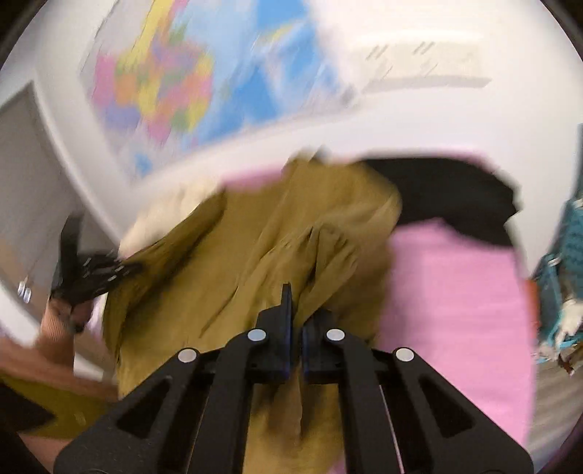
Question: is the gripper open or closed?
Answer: closed, or nearly so

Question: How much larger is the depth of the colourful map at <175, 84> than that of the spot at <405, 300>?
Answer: Around 19.3 centimeters

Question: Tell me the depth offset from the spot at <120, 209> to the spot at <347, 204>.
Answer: Around -67.9 centimeters

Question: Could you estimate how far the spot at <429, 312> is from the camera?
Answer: Around 20.1 centimeters

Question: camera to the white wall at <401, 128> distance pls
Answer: Around 35.1 centimeters

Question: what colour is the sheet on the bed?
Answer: pink

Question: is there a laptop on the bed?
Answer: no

